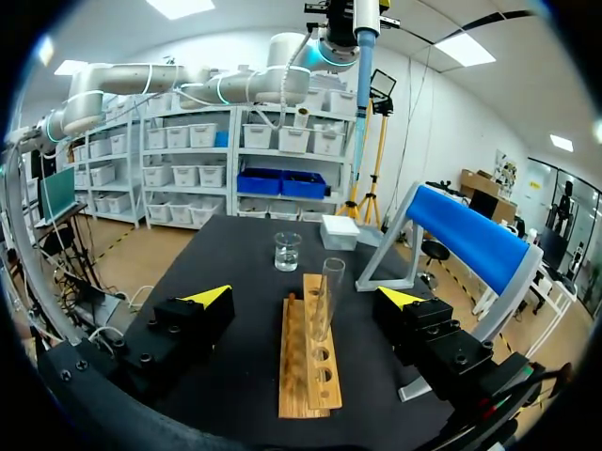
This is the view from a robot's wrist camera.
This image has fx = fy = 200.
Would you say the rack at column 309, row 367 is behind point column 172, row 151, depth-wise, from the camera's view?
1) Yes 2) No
2) No
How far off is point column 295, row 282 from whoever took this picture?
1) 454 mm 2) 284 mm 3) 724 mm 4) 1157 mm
1) 454 mm
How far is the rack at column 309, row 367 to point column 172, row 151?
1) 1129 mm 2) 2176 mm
2) 2176 mm
